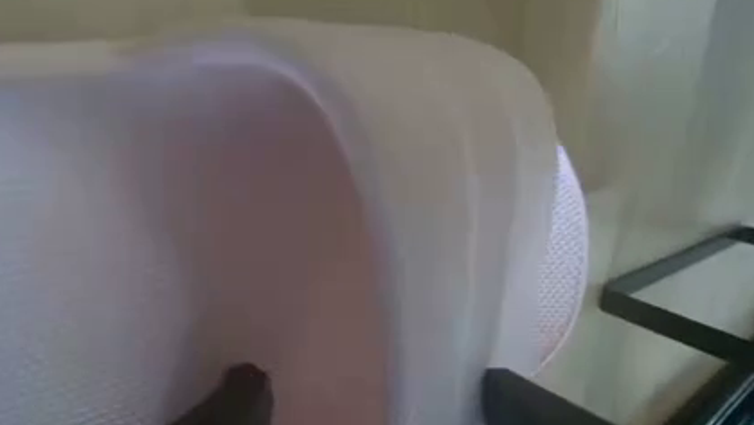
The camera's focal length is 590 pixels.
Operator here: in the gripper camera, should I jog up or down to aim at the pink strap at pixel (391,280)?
In the wrist camera frame, the gripper points at the pink strap at pixel (391,280) by going up.
